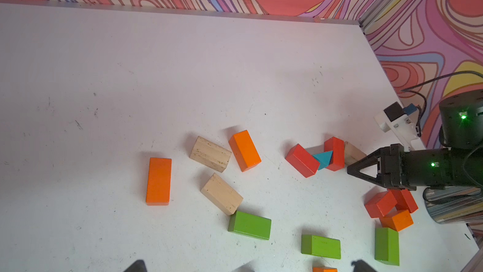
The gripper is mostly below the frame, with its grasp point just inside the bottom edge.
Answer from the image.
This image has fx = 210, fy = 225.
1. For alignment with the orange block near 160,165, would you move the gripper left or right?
Left.
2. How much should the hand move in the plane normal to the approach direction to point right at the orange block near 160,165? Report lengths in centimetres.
Left 12.2 centimetres, then down 5.6 centimetres.
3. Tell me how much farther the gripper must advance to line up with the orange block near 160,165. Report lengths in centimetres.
19.3 centimetres.
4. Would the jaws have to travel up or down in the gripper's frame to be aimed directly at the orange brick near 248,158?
Down.
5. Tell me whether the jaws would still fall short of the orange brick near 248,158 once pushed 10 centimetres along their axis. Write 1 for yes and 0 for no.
1
